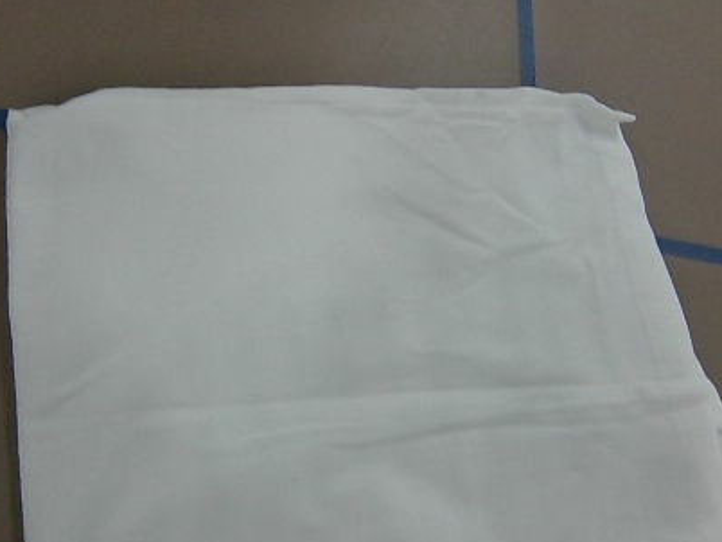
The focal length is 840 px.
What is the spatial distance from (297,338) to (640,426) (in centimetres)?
17.3

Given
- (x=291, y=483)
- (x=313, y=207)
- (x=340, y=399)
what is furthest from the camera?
(x=313, y=207)

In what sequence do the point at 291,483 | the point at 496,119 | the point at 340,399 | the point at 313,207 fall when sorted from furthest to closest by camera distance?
the point at 496,119
the point at 313,207
the point at 340,399
the point at 291,483

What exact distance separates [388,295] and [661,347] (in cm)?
14.1

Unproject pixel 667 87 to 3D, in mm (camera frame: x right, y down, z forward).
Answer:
(186, -112, 507)

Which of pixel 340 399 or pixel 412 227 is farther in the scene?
pixel 412 227

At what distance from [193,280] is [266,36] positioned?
0.498ft

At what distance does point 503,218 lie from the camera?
42.6 cm

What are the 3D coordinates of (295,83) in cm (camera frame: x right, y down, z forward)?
(-3.4, -9.8, 43.2)

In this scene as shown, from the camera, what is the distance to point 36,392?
32.7 cm

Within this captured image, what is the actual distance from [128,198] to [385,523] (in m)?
0.178

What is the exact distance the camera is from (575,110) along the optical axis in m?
0.457

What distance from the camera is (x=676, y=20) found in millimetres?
528

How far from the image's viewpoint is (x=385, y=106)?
42.8 centimetres

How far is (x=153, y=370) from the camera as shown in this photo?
340mm

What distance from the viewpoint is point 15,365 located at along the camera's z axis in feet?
1.073

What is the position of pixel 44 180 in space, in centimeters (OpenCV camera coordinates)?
(-13.7, -3.9, 35.8)

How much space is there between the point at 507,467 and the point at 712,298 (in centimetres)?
16.2

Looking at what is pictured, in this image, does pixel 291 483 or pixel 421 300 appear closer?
pixel 291 483

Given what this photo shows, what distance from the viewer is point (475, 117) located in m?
0.439

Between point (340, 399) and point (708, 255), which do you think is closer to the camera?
point (340, 399)

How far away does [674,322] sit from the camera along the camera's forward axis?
1.397 feet

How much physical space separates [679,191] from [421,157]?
161 millimetres
